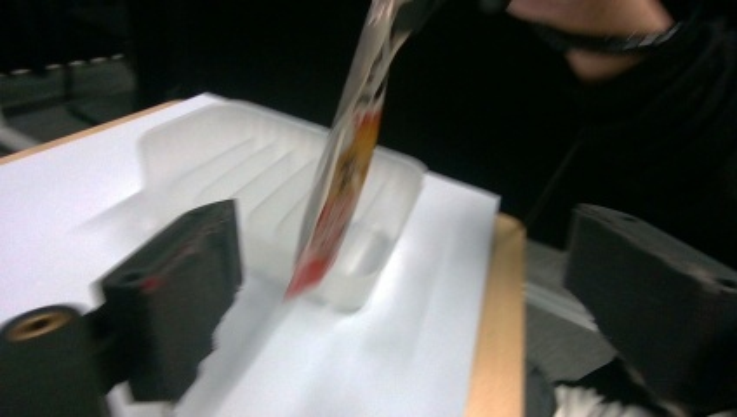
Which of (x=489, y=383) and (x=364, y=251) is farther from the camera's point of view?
(x=364, y=251)

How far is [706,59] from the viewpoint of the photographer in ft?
0.962

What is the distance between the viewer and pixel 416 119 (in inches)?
41.12

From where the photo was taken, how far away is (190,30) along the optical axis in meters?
1.218

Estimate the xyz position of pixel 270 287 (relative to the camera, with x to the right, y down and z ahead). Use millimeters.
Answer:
(-86, 69, 330)

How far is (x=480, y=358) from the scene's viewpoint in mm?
321

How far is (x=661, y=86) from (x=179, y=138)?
1.385 ft

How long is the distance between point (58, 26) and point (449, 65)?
6.811ft

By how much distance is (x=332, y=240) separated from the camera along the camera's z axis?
7.77 inches

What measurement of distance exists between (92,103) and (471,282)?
2.076 meters

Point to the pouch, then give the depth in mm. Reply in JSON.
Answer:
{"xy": [343, 165], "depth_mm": 166}

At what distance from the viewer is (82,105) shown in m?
1.757

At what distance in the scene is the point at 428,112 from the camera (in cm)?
102.1

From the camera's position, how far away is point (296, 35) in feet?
3.555

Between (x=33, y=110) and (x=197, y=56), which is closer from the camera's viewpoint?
(x=197, y=56)

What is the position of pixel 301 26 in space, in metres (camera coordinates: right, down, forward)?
(-0.190, -0.516, 1.065)

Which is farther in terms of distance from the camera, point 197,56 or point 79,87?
point 79,87
